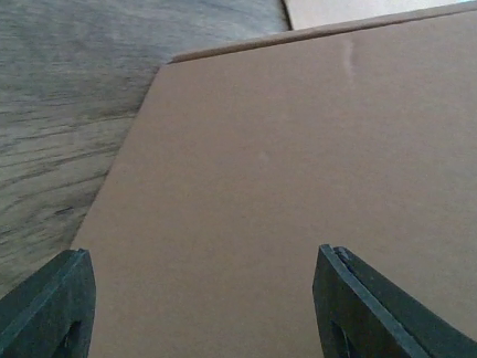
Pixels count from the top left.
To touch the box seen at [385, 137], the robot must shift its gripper 2 in right, 0 in up and 2 in forward.
